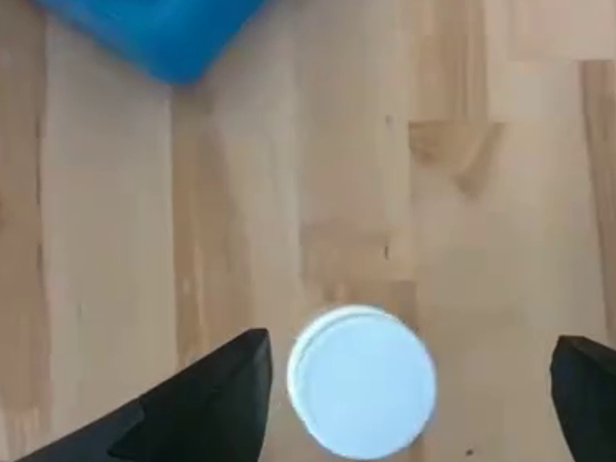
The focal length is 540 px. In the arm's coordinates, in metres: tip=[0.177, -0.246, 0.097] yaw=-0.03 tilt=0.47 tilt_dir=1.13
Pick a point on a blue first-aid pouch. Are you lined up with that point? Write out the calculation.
Blue first-aid pouch: pixel (165, 5)
Going straight down, the gripper lands at: (369, 341)
Gap right in the image ≈ -0.062 m
Gap up in the image ≈ 0.109 m
Image right, in the arm's axes = (cos(yaw), sin(yaw)) = (cos(-0.03), sin(-0.03)) = (1.000, -0.030)
Image up, in the arm's axes = (-sin(yaw), cos(yaw)) = (0.030, 1.000)
Move = gap right × image right + gap up × image up = -0.062 × (1.000, -0.030) + 0.109 × (0.030, 1.000) = (-0.059, 0.111) m
Goal = tip + move = (0.177, -0.246) + (-0.059, 0.111) = (0.118, -0.135) m
Length of the move = √((-0.059)² + 0.111²) = 0.126 m
Lined up (within 0.02 m)? 0.126 ≥ 0.02, so no
